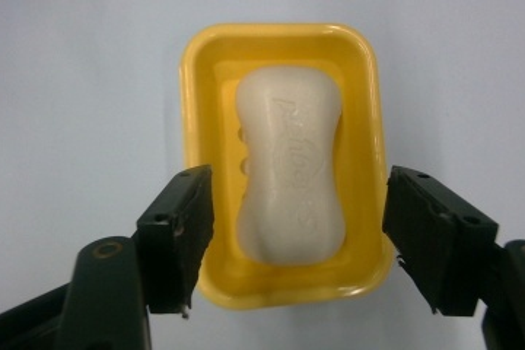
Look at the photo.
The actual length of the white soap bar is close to 8.9 centimeters.
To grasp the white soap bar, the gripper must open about 4.0 centimeters.
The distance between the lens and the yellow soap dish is 15.2 centimeters.
